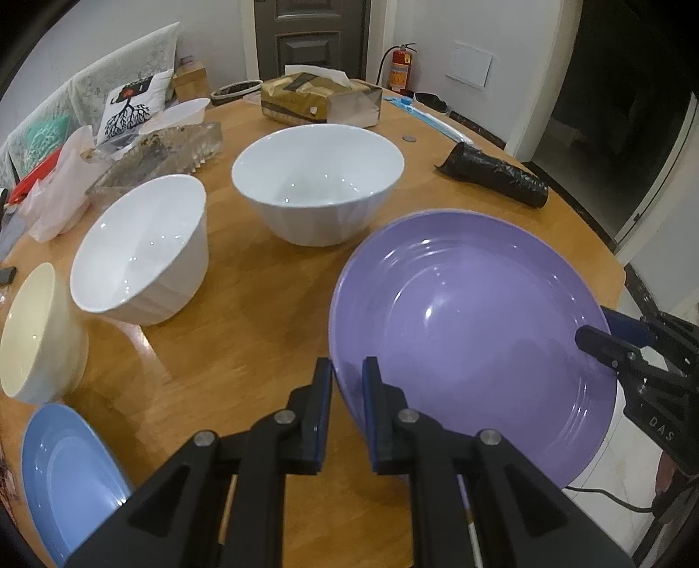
Query: What depth would a depth sensor at the camera report for the large purple plate located at (472, 323)? I need it in cm. Round it. Number only.
Result: 17
Query: Need the farther of the wooden table located at (244, 314) and the tissue box located at (320, 98) from the camera.
Result: tissue box
Query: Does the black bag roll located at (493, 171) lie beyond 55 cm of the camera? Return a boolean.
Result: False
Query: I'm wondering how far the spot at (496, 407) is from the wooden table located at (244, 314). I need it in cm. Round it. Number only.
Result: 17
Query: what is distance of the spot at (240, 410) to the camera
I need it in cm. Round it. Number only.
Result: 14
Query: Give me the range from the camera to the spot at (403, 513). I need it in cm. Round it. Number only.
Result: 11
Query: Say the depth of the spot at (496, 407). I need it in cm. Round it. Number only.
Result: 14
Query: which is deeper the spot at (414, 346) or the spot at (415, 443)
Result: spot at (414, 346)
